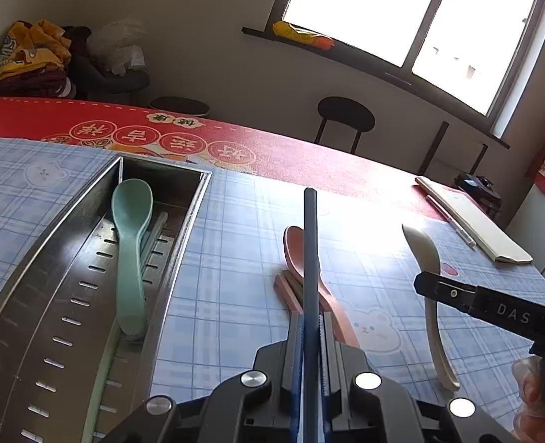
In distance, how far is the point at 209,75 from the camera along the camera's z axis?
3.649 feet

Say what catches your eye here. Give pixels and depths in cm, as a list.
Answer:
- green spoon (132, 234): 20.6 cm
- cream spoon (423, 253): 20.0 cm
- thin blue utensil (310, 259): 12.0 cm
- black stool (344, 114): 118.4 cm
- steel tray (172, 268): 16.6 cm

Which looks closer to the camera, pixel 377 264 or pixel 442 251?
pixel 377 264

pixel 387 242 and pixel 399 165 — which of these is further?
pixel 399 165

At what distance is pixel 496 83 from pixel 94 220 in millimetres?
2017

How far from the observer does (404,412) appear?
0.06 metres

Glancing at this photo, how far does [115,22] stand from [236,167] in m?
0.89

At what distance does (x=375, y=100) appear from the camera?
1.24 m

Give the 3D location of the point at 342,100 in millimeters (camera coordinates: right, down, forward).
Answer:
(273, -498, 1167)

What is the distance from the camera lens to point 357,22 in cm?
116.6

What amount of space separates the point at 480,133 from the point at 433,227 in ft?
4.49

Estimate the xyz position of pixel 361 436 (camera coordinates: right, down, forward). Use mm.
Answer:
(20, 52, 59)

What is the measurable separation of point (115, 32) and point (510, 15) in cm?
200.0

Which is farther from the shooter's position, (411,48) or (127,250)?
(411,48)

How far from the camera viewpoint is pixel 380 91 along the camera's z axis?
1.22 metres

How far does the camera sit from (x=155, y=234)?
24.0 centimetres

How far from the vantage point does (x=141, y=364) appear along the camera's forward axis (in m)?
0.11

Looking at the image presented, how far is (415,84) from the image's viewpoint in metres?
1.30
